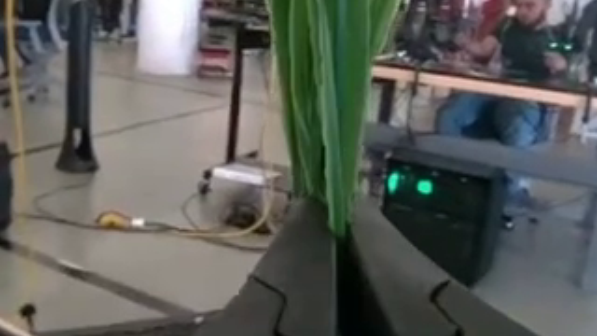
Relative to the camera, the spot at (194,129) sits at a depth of 4.53 metres.
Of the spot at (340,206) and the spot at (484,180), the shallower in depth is the spot at (340,206).
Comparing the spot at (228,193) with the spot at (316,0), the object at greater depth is the spot at (228,193).
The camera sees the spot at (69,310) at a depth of 2.18 metres.
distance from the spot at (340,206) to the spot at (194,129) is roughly 4.51 metres
